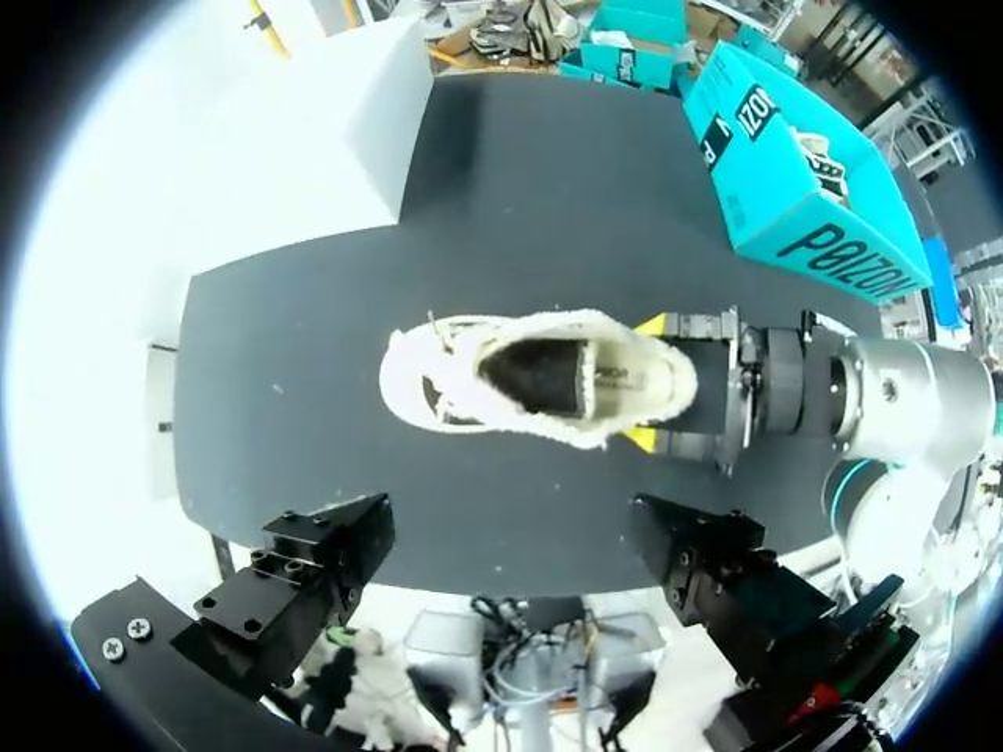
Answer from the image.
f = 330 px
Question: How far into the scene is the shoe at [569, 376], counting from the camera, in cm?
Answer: 22.5

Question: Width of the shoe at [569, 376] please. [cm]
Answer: 7.8

